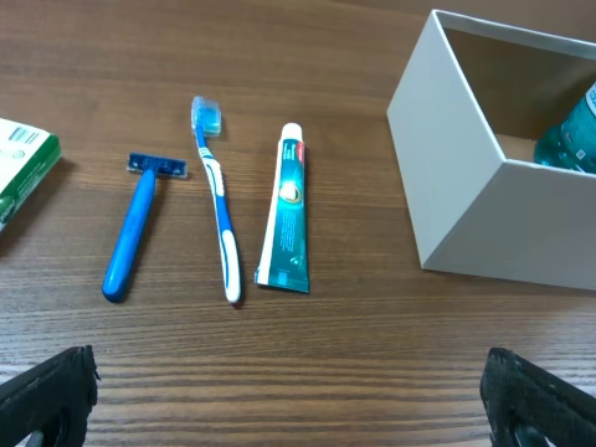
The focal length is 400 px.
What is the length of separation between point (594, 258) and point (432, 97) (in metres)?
0.156

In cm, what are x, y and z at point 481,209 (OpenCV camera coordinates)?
(10.6, -0.8, 23.4)

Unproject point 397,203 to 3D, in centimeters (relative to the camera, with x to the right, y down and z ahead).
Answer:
(8.0, -1.6, 32.5)

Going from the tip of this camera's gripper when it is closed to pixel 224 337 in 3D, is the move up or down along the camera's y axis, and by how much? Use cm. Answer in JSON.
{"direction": "down", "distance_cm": 3.0}

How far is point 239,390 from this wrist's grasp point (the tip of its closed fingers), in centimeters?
13.1

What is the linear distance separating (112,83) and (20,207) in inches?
5.91

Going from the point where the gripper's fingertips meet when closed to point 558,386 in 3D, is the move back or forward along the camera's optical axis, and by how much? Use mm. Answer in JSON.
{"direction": "back", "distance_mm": 23}

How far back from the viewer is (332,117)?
382 millimetres

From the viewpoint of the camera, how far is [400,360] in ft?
0.790

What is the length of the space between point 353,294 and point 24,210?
21.8cm

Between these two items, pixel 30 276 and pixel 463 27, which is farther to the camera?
pixel 463 27

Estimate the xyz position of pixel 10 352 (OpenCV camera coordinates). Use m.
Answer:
(-0.146, 0.065, 0.200)

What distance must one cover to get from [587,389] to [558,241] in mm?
95

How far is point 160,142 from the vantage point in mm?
316

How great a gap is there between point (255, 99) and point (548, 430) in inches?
13.78

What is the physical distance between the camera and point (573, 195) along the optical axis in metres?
0.223

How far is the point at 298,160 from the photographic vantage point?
30.2 cm

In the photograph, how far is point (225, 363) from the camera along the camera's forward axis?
21.9 cm

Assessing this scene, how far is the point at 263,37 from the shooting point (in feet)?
1.492

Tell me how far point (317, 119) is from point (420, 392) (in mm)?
247

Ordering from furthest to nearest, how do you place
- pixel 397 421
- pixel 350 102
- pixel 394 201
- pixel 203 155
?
pixel 350 102 > pixel 394 201 > pixel 203 155 > pixel 397 421

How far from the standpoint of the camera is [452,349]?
0.252 m

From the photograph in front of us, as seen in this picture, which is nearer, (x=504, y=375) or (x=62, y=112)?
(x=504, y=375)

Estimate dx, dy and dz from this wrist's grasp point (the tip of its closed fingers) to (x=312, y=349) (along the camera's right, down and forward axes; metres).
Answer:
(0.011, 0.039, 0.139)

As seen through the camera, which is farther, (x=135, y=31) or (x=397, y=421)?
(x=135, y=31)

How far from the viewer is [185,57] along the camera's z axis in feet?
1.310

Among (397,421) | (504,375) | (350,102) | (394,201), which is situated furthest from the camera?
(350,102)
